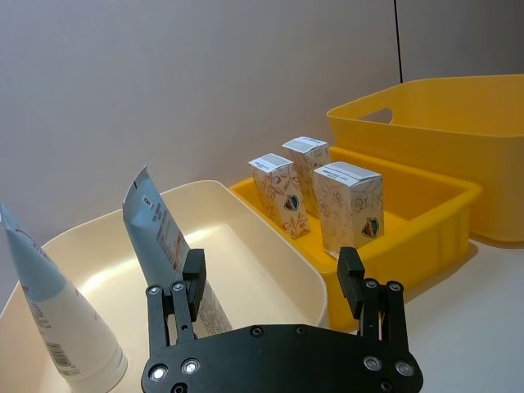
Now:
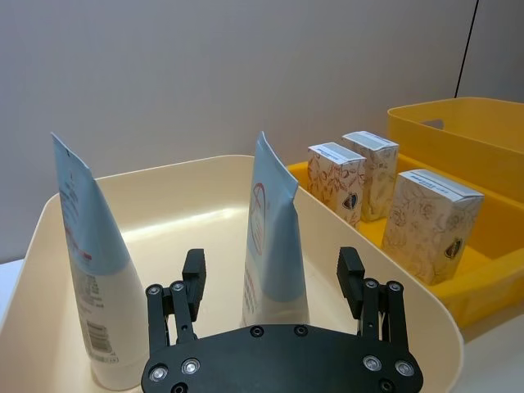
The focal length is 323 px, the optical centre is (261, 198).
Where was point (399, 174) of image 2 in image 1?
[314, 171]
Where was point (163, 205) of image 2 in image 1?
hidden
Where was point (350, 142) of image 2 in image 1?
[287, 149]
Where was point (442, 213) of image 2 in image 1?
[346, 198]
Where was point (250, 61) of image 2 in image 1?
[187, 100]
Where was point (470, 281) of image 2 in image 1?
[362, 254]
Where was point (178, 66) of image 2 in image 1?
[124, 119]
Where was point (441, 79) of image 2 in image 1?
[381, 70]
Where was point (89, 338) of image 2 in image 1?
[53, 357]
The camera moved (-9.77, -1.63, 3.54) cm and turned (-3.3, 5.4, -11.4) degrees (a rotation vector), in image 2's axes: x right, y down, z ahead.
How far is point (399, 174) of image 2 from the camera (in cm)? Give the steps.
Match in image 1: (314, 171)
Lens distortion: small
Without the rotation = (314, 171) rotated by (3.3, -5.4, 11.4) degrees = (290, 161)
Parallax in x = 290 - 399 = -109 px
Pixels from centre = 290 - 261 = 29 px
Depth = (focal length · move right - pixels from centre · move ahead) / parallax = (323 · (-9.77) - 29 · 3.54) / (-109) = (-3155.71 - 102.66) / (-109) = -3258.37 / (-109) = 29.9 cm
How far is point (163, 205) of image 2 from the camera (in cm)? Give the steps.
Match in image 1: hidden, so can't triangulate
Estimated depth ≈ 40.7 cm
